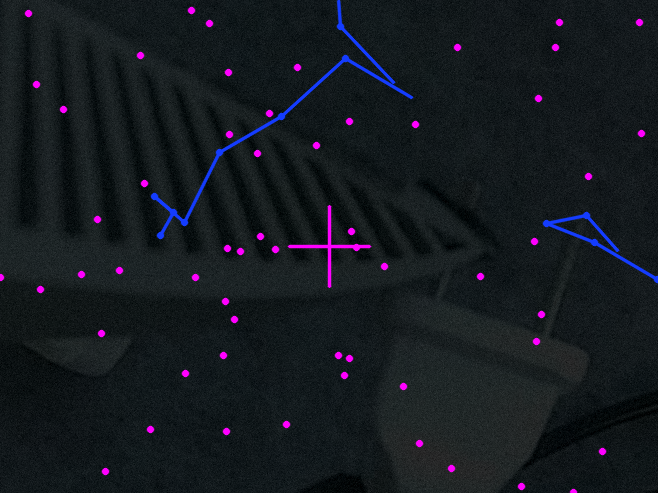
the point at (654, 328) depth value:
18.6 centimeters
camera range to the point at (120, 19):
20.9 centimeters
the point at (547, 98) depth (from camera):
19.9 centimeters
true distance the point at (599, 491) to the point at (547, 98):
7.5 centimeters
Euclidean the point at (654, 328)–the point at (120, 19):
11.5 centimeters
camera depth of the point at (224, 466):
18.7 centimeters
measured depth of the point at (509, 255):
19.2 centimeters
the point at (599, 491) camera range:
18.0 centimeters
